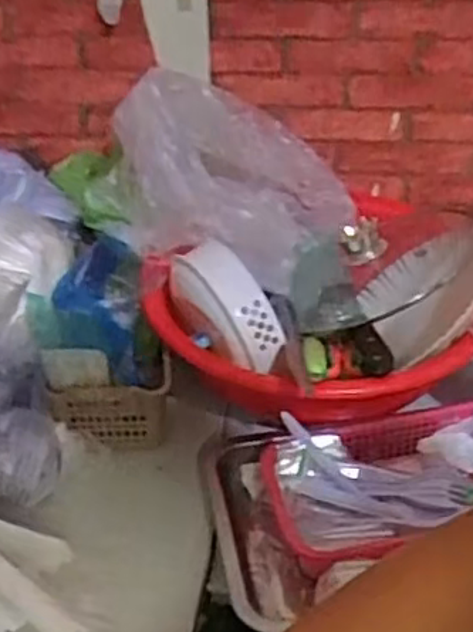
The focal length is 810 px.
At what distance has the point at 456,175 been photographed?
3.136ft

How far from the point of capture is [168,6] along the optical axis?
89.6 centimetres

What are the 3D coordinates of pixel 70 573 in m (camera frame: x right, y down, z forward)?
(-0.134, 0.208, 0.642)

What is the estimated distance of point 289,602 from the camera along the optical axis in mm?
638

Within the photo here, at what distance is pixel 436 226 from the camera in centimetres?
87.5

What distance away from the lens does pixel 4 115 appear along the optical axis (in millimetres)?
947

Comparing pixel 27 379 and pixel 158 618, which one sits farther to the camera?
pixel 27 379

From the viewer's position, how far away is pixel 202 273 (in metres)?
0.733

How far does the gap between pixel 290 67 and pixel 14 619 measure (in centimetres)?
61.8

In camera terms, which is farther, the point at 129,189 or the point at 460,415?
the point at 129,189

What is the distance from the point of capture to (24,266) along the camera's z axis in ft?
2.625

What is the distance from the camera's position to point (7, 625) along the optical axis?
590 mm

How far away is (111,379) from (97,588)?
0.581 feet

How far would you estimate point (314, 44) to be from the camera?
0.883 m

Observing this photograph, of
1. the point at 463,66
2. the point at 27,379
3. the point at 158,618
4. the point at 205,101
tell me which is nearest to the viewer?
the point at 158,618

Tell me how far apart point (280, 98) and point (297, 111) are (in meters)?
0.025

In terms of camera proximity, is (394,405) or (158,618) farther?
(394,405)

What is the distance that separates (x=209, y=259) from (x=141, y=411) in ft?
0.505

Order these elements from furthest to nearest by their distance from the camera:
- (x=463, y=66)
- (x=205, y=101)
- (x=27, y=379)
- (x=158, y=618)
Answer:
(x=463, y=66) → (x=205, y=101) → (x=27, y=379) → (x=158, y=618)

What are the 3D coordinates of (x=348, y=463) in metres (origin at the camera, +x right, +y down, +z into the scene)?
(0.098, 0.129, 0.704)

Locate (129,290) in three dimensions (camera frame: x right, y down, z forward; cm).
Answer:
(-9.6, -2.3, 73.2)

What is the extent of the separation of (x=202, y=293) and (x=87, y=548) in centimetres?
24.3

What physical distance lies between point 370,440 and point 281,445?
83 millimetres
